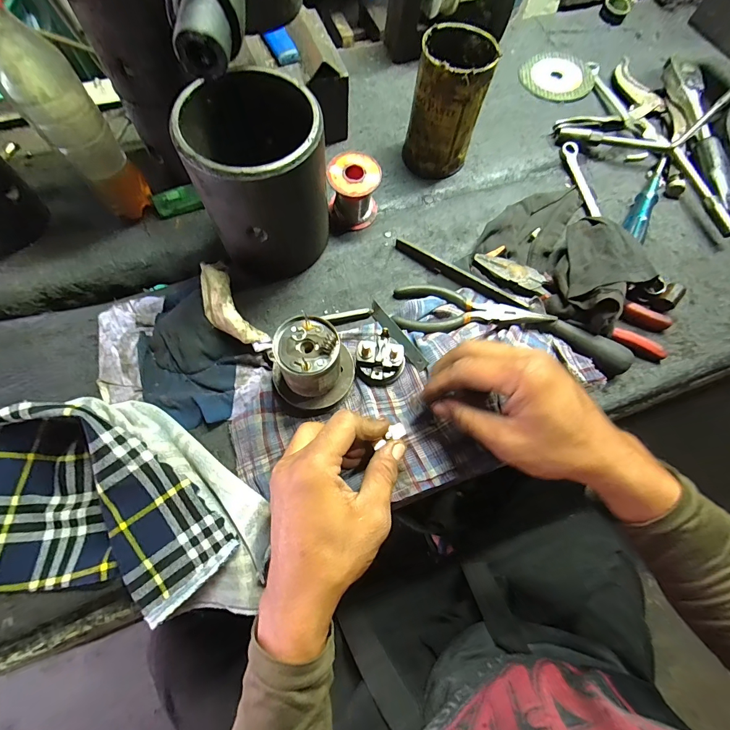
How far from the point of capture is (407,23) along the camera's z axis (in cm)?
46.6

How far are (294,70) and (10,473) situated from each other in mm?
459

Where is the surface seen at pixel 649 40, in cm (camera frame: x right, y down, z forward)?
(45.6, -52.1, 58.6)

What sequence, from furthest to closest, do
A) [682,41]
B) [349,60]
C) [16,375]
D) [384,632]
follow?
[682,41] > [349,60] > [384,632] > [16,375]

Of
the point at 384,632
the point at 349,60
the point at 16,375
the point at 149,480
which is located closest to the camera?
the point at 149,480

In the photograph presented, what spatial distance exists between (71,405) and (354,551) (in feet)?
0.780

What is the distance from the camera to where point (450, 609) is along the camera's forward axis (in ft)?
1.557

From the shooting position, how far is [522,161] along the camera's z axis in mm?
454

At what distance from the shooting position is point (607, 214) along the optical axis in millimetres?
432

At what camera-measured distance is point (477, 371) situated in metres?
0.252

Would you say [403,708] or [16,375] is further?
[403,708]

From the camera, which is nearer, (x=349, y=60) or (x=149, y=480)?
(x=149, y=480)

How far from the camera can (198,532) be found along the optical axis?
28.0cm

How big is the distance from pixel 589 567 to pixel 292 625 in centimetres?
43.1

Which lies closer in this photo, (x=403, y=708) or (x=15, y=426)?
(x=15, y=426)

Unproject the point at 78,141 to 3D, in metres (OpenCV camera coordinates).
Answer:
(-0.241, -0.188, 0.305)

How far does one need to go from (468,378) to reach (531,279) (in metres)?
0.181

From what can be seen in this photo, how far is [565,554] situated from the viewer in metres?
0.478

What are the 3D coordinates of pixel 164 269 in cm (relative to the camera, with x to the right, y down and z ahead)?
(-21.3, -10.1, 38.5)

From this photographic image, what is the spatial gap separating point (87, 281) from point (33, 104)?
0.508 feet

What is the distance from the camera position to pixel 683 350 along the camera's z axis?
36.5 centimetres

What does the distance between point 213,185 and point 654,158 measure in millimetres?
531

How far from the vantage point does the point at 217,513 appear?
28.3 centimetres
